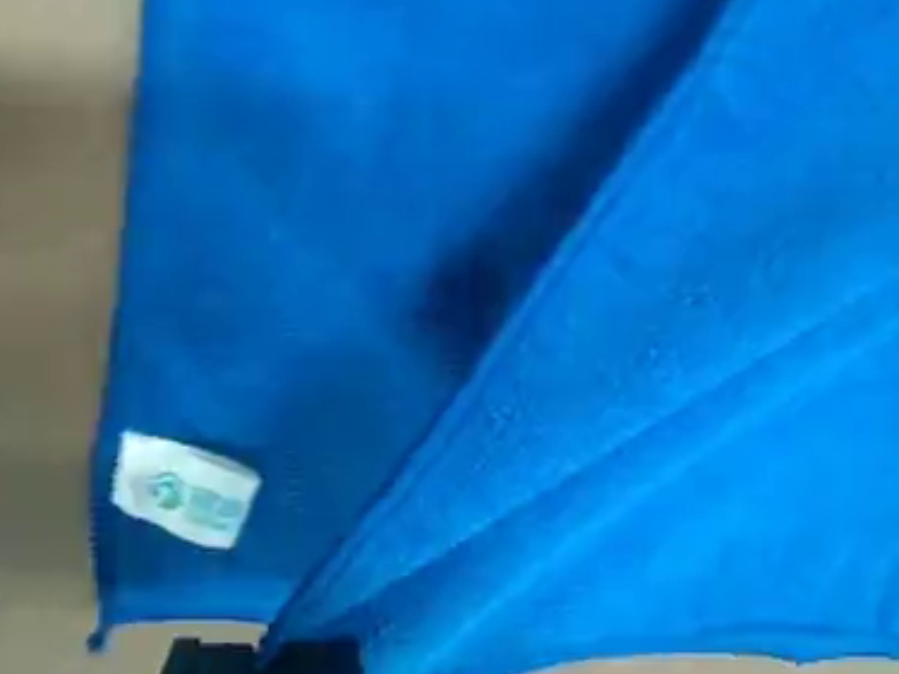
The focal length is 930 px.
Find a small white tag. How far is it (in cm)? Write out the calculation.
Location: (183, 497)
Opposite edges: (115, 465), (248, 515)
Size in pixels = sqrt((248 - 115)^2 + (515 - 465)^2) = 142 px
Physical size ≈ 3.5 cm
Distance = focal length * physical size / size in pixels = 930 * 3.5 / 142 = 22.9 cm
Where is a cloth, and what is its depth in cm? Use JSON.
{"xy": [509, 121], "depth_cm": 20.3}
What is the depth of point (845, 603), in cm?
28.6
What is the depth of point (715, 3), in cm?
20.3
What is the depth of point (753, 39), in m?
0.208
